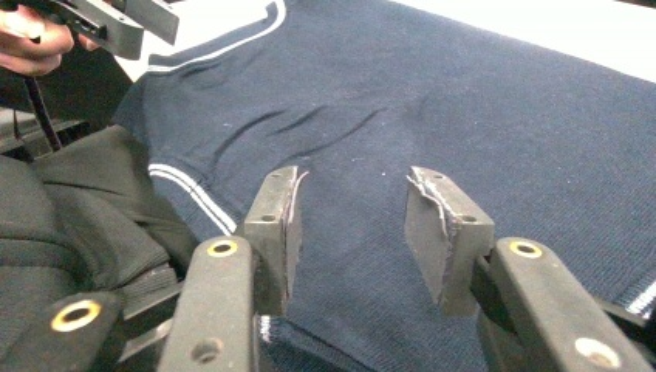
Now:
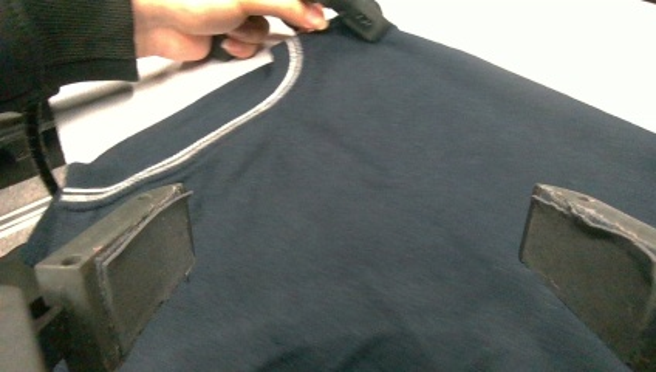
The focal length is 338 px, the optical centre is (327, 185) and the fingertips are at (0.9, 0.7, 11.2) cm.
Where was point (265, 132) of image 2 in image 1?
[263, 44]
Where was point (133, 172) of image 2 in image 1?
[186, 61]
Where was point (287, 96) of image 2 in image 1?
[276, 29]
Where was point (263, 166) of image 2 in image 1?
[263, 59]
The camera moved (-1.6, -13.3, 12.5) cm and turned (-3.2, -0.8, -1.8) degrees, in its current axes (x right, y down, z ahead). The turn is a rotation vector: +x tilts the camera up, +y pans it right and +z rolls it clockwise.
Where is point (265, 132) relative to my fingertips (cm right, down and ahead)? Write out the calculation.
In image 1: (263, 44)
Lens distortion: small
Without the rotation = (263, 44) rotated by (3.2, 0.8, 1.8) degrees = (271, 20)
Parallax in y = 20 - 132 = -112 px
Pixels from centre = 20 - 185 = -165 px
Depth = (focal length · move down - pixels from centre · move ahead) / parallax = (338 · (-13.3) - (-165) · 12.5) / (-112) = (-4495.4 - (-2062.5)) / (-112) = -2432.9 / (-112) = 21.7 cm
Right of the camera = (x - centre x) · depth / focal length = (265 - 327) · 21.7 / 338 = -4.0 cm
Down from the camera = (y - centre y) · depth / focal length = (132 - 185) · 21.7 / 338 = -3.4 cm
Offset = (right, down, depth) - fingertips = (-4.0, -3.4, 21.7) - (0.9, 0.7, 11.2) = (-4.9, -4.1, 10.5) cm
Between the fingers? no
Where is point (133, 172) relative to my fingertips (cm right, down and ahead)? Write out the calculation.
In image 1: (186, 61)
Lens distortion: small
Without the rotation = (186, 61) rotated by (3.2, 0.8, 1.8) degrees = (193, 35)
Parallax in y = 35 - 172 = -137 px
Pixels from centre = 35 - 185 = -150 px
Depth = (focal length · move down - pixels from centre · move ahead) / parallax = (338 · (-13.3) - (-150) · 12.5) / (-137) = (-4495.4 - (-1875)) / (-137) = -2620.4 / (-137) = 19.1 cm
Right of the camera ≈ -11.1 cm
Down from the camera ≈ -0.8 cm
Offset = (right, down, depth) - fingertips = (-11.1, -0.8, 19.1) - (0.9, 0.7, 11.2) = (-12.0, -1.5, 7.9) cm
Between the fingers? no
